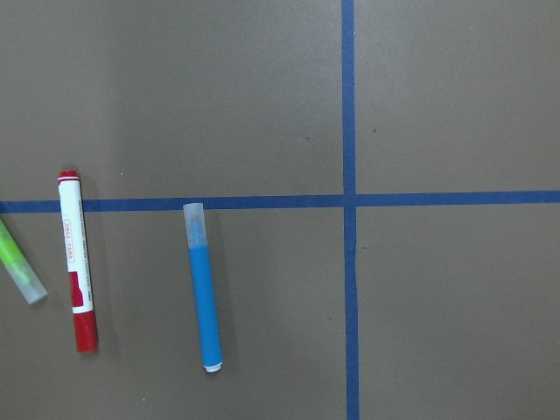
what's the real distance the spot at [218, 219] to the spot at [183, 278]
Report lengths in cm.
5.6 centimeters
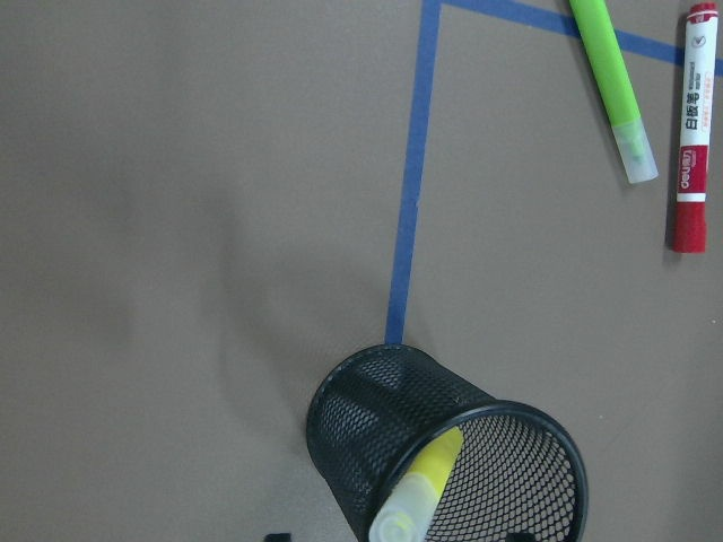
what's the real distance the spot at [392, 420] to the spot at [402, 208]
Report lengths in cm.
11.0 centimeters
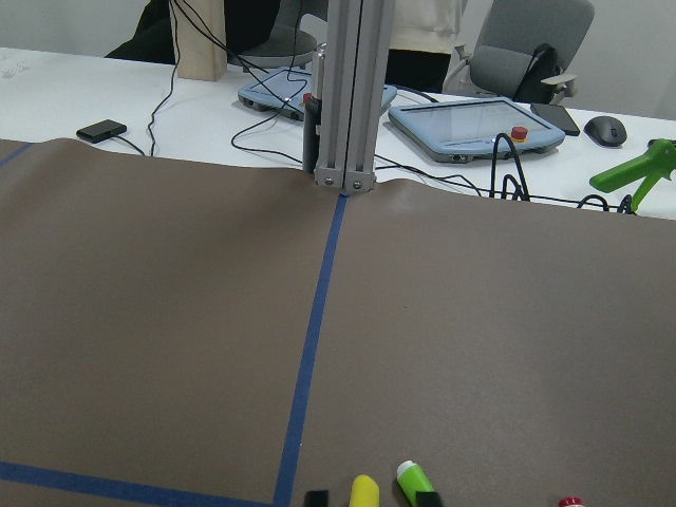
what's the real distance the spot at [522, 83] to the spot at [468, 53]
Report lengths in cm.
32.8 centimeters
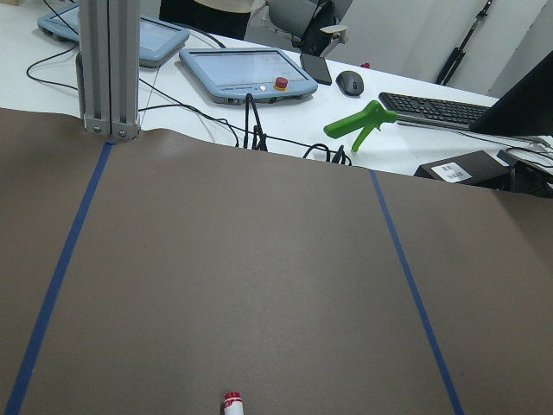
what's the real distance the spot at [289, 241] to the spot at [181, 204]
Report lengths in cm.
14.3 centimeters
